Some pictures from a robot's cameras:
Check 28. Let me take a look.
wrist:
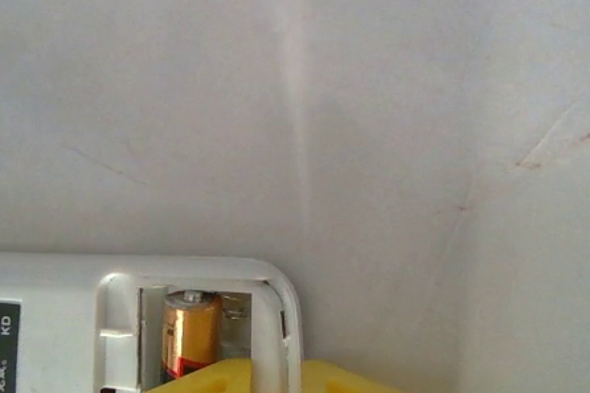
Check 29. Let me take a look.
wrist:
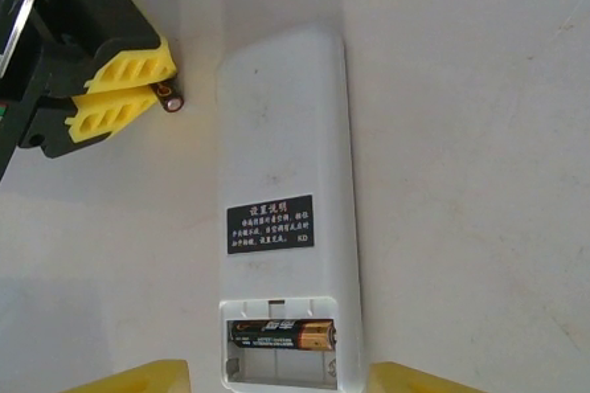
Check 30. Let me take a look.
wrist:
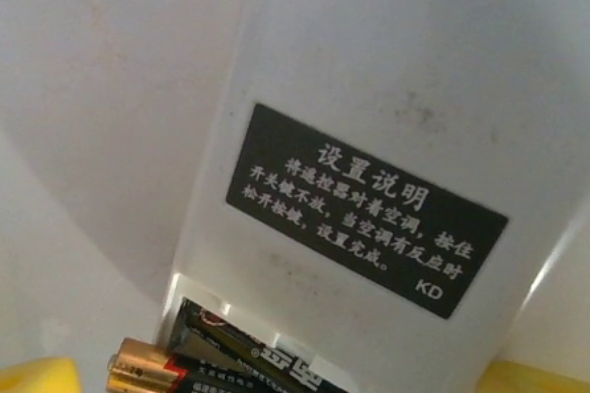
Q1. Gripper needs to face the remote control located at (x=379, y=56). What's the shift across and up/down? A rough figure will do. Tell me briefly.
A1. You'd go 1 cm right and 6 cm up.

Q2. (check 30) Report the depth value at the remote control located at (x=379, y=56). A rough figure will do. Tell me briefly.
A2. 6 cm, roughly.

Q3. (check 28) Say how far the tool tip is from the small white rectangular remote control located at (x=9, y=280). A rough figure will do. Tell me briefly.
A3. The fingertips are 5 cm from the small white rectangular remote control located at (x=9, y=280).

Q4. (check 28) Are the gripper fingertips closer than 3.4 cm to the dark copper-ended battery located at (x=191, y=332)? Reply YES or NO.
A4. YES

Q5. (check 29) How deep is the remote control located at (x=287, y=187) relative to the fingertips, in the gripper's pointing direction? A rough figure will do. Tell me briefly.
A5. 9 cm ahead.

